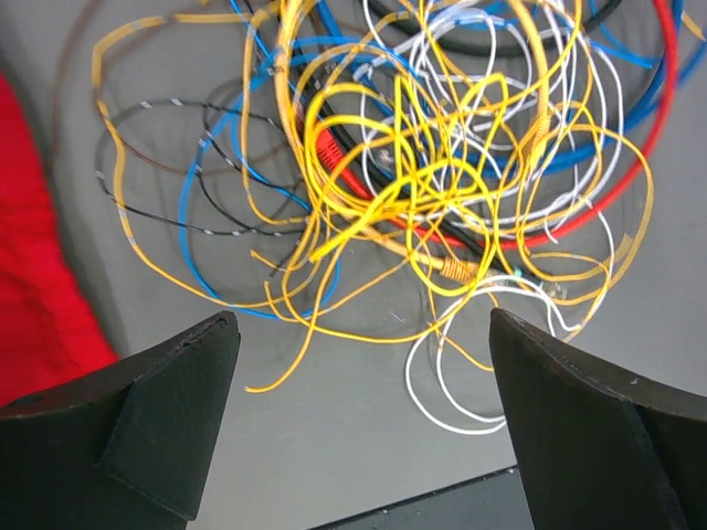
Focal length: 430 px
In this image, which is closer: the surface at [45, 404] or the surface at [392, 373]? The surface at [45, 404]
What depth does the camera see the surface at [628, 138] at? 30.1 centimetres
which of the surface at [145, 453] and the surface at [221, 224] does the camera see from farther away The surface at [221, 224]
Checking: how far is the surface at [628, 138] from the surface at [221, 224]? 28.0 centimetres
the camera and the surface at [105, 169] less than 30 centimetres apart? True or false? True
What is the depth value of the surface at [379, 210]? 24.0 centimetres
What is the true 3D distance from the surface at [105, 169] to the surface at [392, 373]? 19.7 centimetres
